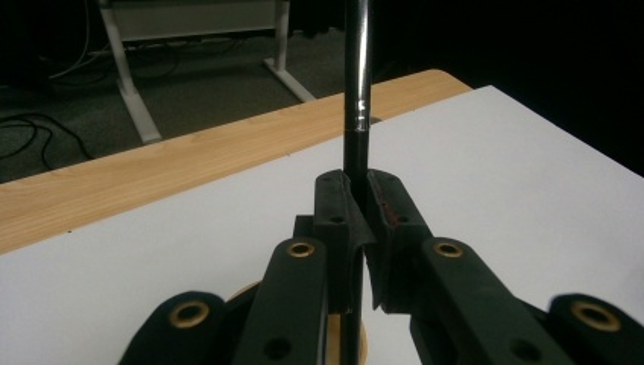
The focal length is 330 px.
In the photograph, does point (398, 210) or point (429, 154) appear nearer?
point (398, 210)

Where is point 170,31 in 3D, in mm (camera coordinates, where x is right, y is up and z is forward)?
(-656, 656, 1418)

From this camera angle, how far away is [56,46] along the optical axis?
1.470 metres

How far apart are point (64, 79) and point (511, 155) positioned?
1879mm

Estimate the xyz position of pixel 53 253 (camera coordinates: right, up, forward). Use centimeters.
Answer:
(-20.1, -5.3, 24.4)

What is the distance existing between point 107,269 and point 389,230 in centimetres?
24.6

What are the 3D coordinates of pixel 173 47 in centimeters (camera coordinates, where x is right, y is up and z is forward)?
(-83.8, 76.1, 184.9)

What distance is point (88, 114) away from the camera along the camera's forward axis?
1398 mm

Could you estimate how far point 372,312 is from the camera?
251mm

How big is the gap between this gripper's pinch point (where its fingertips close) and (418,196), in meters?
0.246

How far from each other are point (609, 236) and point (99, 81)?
6.279ft

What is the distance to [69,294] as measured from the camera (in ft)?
0.742

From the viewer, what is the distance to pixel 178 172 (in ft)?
1.127

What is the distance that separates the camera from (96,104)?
4.758ft

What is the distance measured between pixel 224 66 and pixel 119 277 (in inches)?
69.15

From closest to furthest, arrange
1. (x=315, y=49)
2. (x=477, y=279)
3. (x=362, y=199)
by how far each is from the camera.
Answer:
(x=477, y=279)
(x=362, y=199)
(x=315, y=49)

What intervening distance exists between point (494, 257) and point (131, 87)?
1.577 metres

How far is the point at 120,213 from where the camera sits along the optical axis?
277mm

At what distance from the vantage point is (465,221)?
329 mm

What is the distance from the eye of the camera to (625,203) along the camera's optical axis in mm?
384

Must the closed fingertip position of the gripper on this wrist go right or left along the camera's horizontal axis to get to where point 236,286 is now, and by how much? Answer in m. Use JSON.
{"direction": "left", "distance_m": 0.074}

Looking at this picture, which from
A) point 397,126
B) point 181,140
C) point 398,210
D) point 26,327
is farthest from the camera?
point 397,126

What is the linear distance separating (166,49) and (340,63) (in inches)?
39.58

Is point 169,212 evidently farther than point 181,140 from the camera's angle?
No

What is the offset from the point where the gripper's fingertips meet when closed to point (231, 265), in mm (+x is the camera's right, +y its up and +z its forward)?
(-81, -57, 145)

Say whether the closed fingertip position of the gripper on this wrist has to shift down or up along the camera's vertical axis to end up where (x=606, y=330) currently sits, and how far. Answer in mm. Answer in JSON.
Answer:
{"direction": "down", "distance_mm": 17}

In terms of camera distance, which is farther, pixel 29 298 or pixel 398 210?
pixel 29 298
